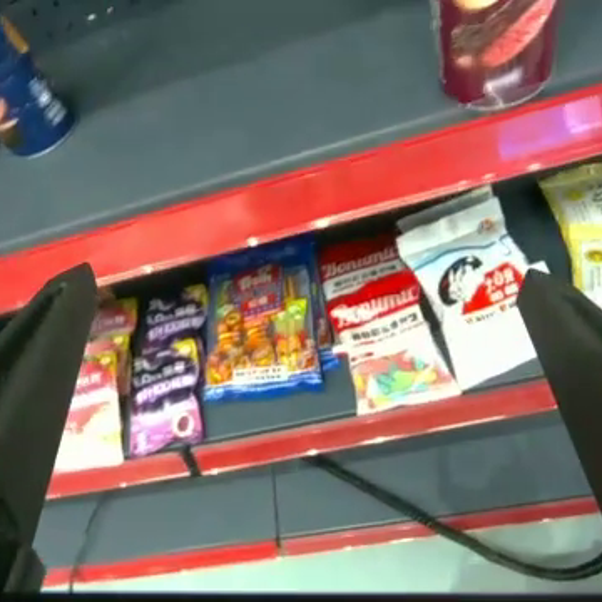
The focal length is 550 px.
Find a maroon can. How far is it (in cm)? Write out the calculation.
Location: (495, 34)
Endpoints: (440, 55), (552, 55)
Apparent size = 552 - 440 = 112 px
Actual size ≈ 5.9 cm
Distance = focal length * actual size / apparent size = 550 * 5.9 / 112 = 29.0 cm
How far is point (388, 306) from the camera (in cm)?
68.1
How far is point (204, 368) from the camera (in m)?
0.765
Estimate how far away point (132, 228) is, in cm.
36.7
